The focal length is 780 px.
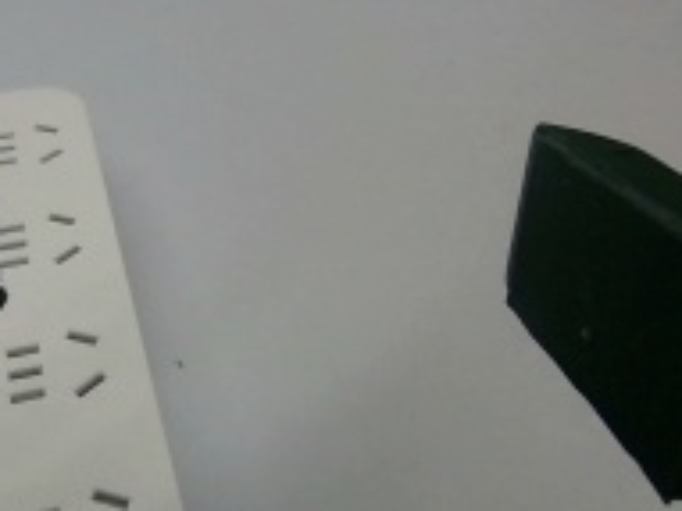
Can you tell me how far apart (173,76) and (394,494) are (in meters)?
0.195

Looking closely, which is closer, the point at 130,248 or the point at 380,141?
the point at 130,248

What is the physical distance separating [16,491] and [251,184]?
0.469 feet

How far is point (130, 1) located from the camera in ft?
1.163

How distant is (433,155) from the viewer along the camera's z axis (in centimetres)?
29.1

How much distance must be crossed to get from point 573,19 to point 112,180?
0.223 meters

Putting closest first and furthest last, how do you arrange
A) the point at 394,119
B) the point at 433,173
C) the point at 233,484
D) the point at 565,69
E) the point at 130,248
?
the point at 233,484 < the point at 130,248 < the point at 433,173 < the point at 394,119 < the point at 565,69

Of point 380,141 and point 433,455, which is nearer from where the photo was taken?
point 433,455

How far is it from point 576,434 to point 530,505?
26mm

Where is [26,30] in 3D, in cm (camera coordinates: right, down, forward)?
(-14.4, -10.3, 33.2)

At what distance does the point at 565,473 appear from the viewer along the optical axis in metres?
0.207

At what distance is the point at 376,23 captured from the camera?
13.95 inches

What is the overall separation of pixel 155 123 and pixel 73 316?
0.124 m

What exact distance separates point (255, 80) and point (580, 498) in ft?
0.639

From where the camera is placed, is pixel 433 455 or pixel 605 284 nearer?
pixel 605 284

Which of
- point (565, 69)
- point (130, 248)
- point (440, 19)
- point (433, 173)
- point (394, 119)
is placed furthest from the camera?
point (440, 19)

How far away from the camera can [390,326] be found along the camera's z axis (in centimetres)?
23.4

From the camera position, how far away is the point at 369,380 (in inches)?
8.67

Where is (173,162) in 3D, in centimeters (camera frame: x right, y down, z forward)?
(-6.1, -3.4, 27.6)

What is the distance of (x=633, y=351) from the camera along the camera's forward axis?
3.62 inches

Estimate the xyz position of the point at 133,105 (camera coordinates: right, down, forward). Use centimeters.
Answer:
(-8.2, -6.0, 29.8)

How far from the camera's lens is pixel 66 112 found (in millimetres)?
242

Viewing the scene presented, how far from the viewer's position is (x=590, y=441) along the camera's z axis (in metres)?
0.215
